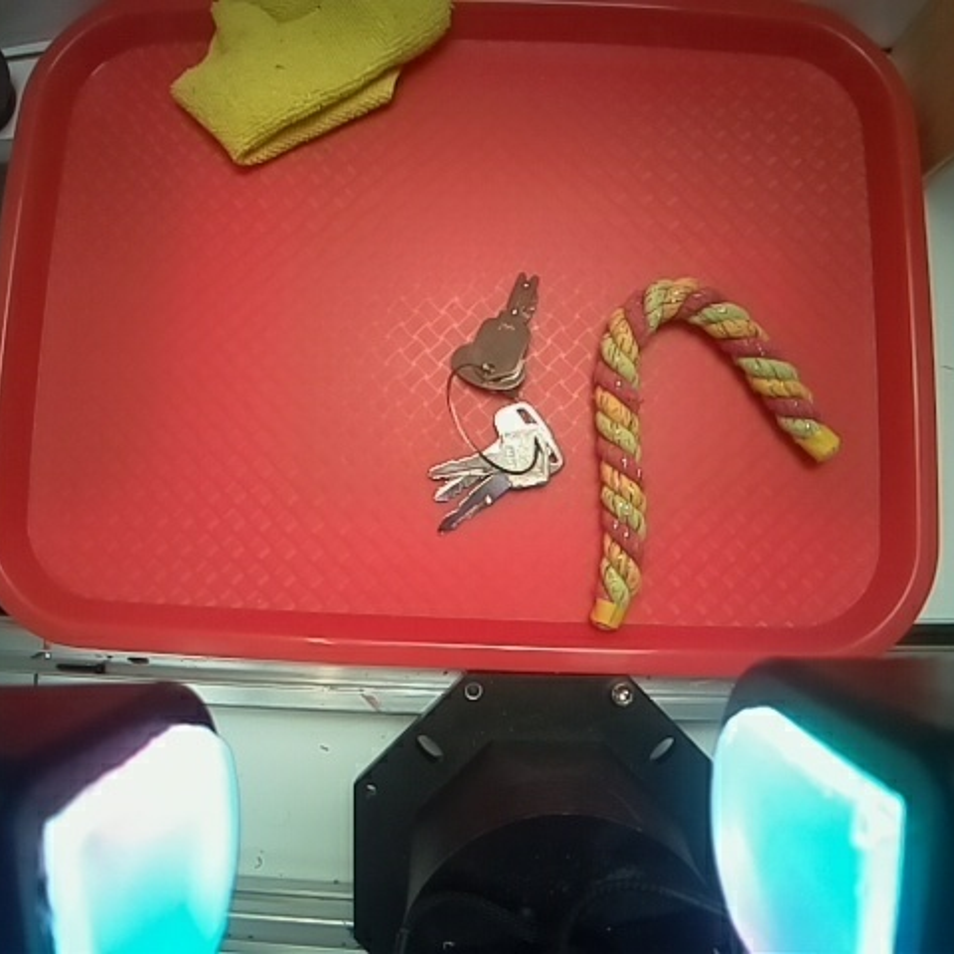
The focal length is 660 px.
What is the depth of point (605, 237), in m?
0.292
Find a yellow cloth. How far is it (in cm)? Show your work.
Location: (307, 68)
Endpoints: (171, 83), (394, 83)
Size in the image = 394 − 171 = 223 px
Real size ≈ 10.3 cm
Distance from the camera = focal length × real size / size in the image = 660 × 10.3 / 223 = 30.5 cm
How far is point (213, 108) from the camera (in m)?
0.285
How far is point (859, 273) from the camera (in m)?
0.287
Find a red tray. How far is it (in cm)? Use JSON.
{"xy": [247, 398], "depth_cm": 29.3}
